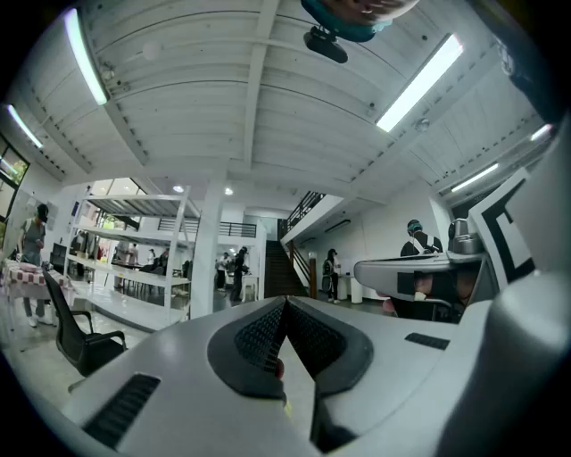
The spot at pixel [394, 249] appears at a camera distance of 2.52m.
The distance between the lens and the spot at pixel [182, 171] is 1.76m.
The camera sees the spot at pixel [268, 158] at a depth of 1.98m.
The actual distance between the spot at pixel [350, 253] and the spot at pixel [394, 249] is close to 1.35m.
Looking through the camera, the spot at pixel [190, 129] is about 1.35m away.
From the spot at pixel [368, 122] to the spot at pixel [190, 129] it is 2.31m.
